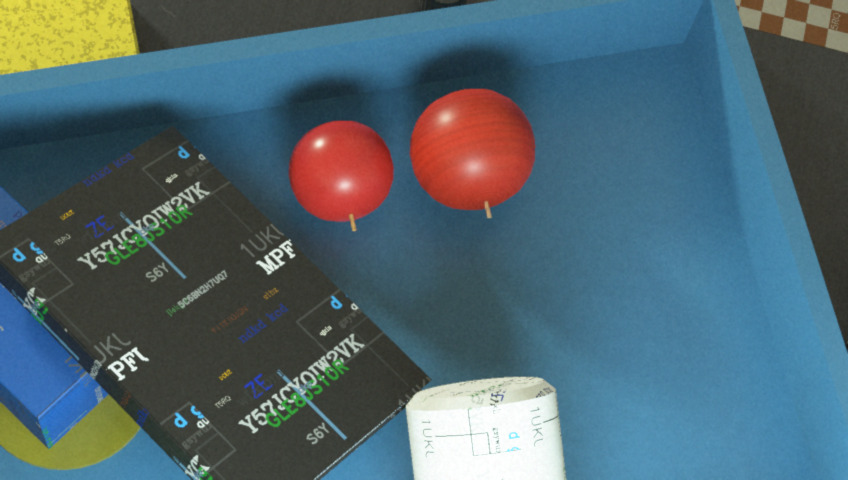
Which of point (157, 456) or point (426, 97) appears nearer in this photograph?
point (157, 456)

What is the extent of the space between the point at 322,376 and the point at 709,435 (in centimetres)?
24.7

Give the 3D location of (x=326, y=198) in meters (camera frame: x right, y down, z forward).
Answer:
(-0.059, -0.025, 1.094)

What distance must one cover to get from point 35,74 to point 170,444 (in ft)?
0.818

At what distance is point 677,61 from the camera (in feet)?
3.961

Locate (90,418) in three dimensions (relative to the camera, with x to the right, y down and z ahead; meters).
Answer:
(-0.197, 0.106, 1.074)

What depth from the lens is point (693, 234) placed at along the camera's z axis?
116.1cm

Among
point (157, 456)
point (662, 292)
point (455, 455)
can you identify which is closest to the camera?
point (455, 455)

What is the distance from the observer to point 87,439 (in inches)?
42.10

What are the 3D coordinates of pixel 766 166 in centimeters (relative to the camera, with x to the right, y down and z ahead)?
(20.8, -4.5, 110.3)

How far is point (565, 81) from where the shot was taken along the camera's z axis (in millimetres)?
1194

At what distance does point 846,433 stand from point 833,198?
19.5cm

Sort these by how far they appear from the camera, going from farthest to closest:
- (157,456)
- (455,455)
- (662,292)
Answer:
(662,292)
(157,456)
(455,455)

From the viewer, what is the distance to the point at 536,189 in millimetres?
1162

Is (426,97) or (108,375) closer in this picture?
(108,375)

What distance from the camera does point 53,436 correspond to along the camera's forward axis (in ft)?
3.455

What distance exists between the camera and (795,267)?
3.550ft

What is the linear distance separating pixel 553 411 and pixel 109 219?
0.279 meters

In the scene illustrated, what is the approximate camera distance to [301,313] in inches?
41.63

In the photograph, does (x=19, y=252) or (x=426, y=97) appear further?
(x=426, y=97)

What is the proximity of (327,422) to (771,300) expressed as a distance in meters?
0.300

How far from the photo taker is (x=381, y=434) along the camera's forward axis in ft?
3.581

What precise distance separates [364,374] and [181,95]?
21.7 cm
